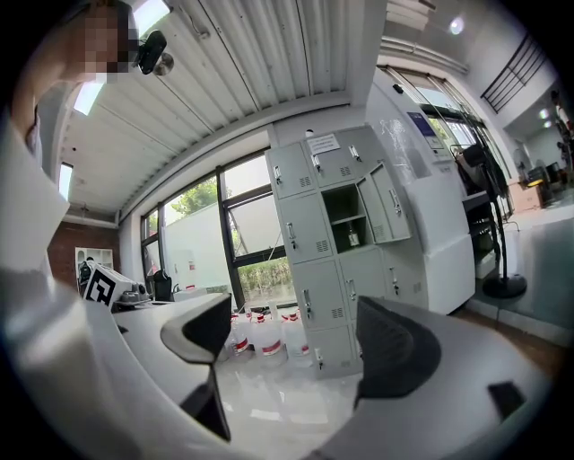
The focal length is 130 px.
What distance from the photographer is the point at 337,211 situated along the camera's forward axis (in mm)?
1211

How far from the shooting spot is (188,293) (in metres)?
1.174

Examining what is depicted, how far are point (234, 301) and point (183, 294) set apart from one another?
0.664 m

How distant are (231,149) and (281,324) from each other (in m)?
2.233

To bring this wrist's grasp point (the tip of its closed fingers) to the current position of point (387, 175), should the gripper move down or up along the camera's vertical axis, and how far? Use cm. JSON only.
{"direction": "up", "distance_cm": 33.8}

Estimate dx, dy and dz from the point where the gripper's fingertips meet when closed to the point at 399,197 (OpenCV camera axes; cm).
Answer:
(56.5, -21.8, 46.0)

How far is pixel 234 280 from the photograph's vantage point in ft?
5.447

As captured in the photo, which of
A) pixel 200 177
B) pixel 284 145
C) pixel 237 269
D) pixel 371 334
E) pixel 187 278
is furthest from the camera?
pixel 200 177

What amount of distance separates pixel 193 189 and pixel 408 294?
10.349ft

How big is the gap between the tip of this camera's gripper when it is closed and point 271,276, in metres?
1.634

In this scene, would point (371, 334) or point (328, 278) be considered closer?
point (371, 334)

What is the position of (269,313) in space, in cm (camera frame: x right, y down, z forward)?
(-23.2, 97.3, 143.0)

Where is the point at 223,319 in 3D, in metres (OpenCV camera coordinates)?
(-0.040, 0.054, 0.069)

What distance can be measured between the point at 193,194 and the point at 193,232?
0.701 m

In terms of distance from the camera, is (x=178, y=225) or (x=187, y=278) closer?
(x=187, y=278)

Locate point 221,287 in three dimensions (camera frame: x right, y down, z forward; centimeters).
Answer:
(-97.8, 84.4, 176.2)

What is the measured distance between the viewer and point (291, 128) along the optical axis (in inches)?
58.80

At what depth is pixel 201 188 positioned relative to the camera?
207.4 centimetres

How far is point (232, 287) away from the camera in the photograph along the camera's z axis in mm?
1640

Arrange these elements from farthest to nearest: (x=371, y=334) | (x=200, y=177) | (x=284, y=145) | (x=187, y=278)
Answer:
(x=200, y=177) → (x=187, y=278) → (x=284, y=145) → (x=371, y=334)

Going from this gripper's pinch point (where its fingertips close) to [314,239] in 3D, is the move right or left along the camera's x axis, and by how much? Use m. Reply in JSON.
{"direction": "right", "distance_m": 0.165}

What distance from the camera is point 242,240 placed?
1.792 metres

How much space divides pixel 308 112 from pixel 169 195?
9.612 ft

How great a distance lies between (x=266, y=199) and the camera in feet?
5.793

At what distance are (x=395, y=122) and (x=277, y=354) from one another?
2.400 metres

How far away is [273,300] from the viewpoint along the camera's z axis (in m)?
1.599

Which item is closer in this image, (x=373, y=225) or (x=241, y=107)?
(x=373, y=225)
